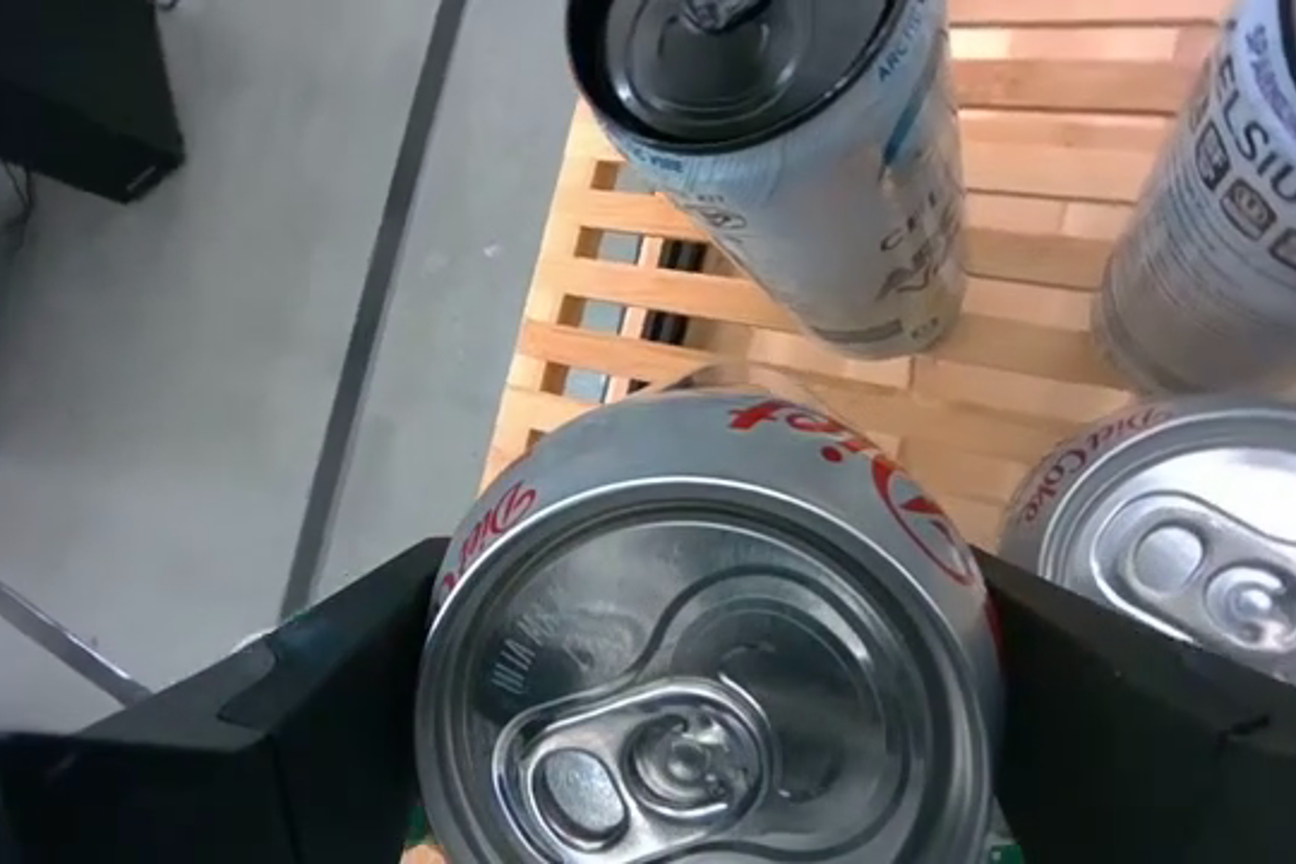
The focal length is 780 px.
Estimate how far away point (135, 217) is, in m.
2.023
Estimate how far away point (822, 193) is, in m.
0.123
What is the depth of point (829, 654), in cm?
7.6
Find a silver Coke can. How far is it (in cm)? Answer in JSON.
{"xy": [709, 675], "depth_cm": 7.8}
